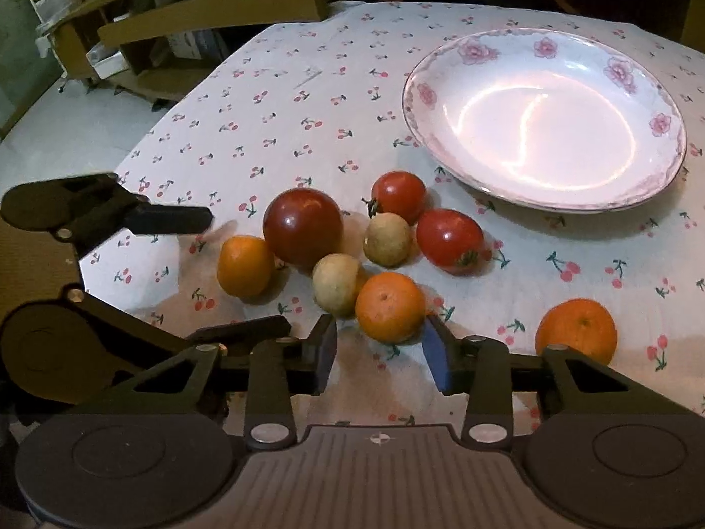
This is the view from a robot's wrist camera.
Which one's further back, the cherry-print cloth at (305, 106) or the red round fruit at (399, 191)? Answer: The cherry-print cloth.
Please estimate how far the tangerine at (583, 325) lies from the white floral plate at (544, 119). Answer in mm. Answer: 149 millimeters.
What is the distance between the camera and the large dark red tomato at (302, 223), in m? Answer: 0.173 meters.
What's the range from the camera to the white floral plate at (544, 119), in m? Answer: 0.220 meters.
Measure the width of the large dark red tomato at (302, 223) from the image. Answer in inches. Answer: 1.6 inches.
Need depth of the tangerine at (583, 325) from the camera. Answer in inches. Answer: 4.9 inches.
